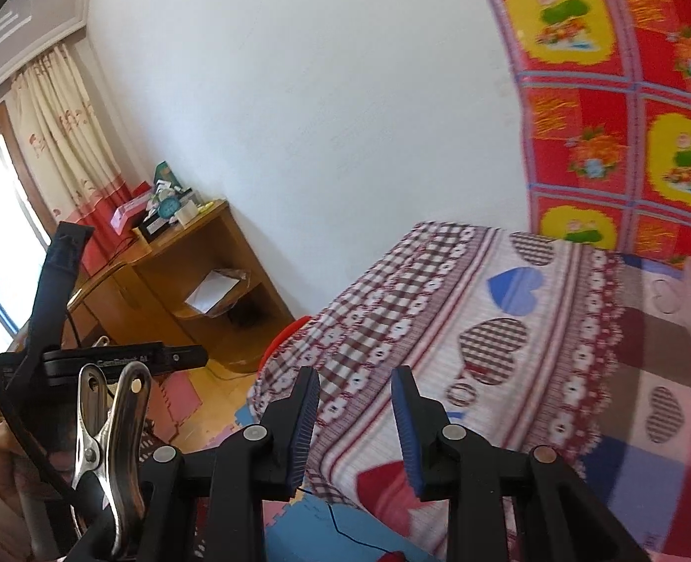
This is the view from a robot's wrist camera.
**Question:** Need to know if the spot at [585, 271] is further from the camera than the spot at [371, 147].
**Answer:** No

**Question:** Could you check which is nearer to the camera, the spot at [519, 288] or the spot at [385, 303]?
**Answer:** The spot at [519, 288]

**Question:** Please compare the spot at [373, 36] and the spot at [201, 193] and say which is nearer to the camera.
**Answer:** The spot at [373, 36]

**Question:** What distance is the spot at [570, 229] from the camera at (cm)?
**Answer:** About 33.2 centimetres

